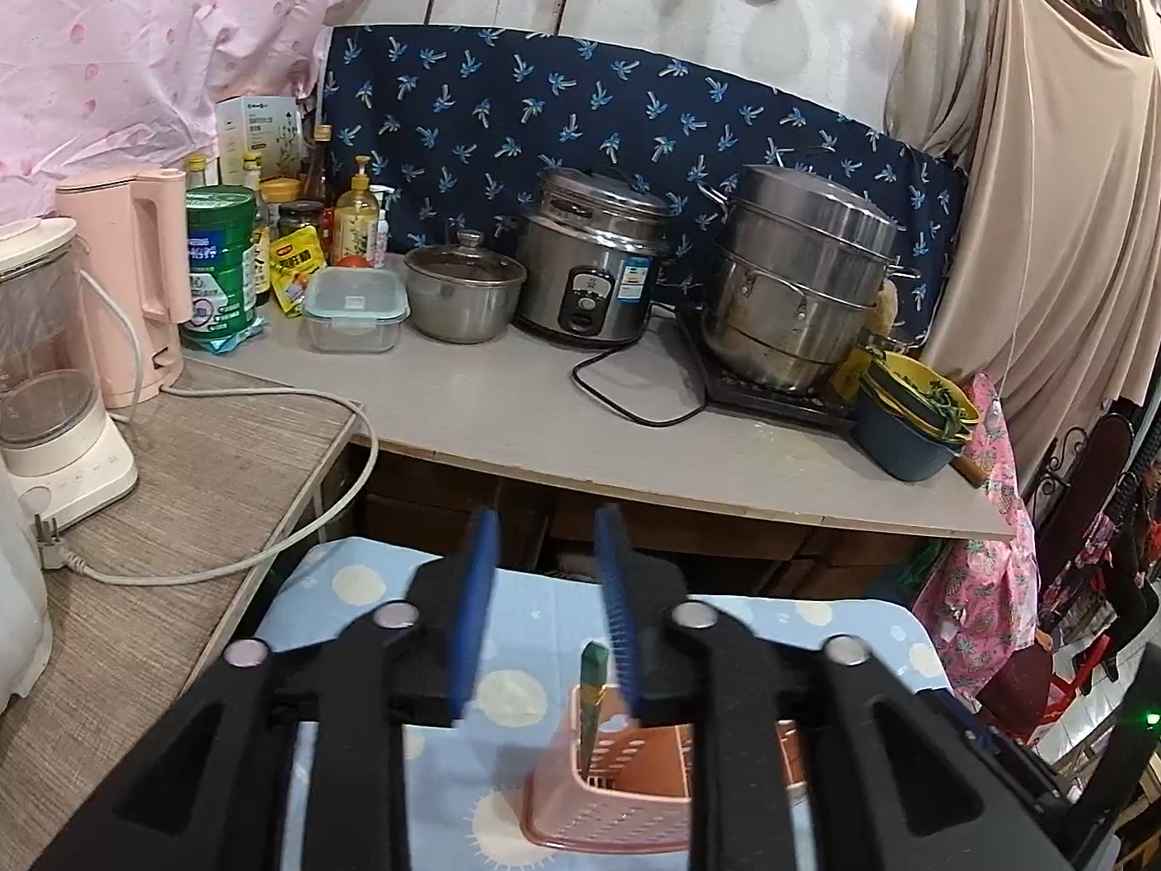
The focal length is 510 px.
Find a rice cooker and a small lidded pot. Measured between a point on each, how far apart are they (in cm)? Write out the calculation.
Rice cooker: pixel (589, 257), depth ~ 73.9 cm
Small lidded pot: pixel (460, 288), depth ~ 70.9 cm
Gap in the image plane ~ 19.5 cm
Depth gap = 73.9 - 70.9 = 3.0 cm
Distance = sqrt(gap in the image plane**2 + depth gap**2) = sqrt(19.5**2 + 3.0**2) = 19.7 cm
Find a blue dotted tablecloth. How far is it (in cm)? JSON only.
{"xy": [510, 691], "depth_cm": 33.8}
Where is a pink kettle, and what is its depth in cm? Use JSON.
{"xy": [131, 281], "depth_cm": 36.6}
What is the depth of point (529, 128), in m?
0.908
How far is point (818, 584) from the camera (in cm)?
79.1
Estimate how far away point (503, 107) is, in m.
0.890
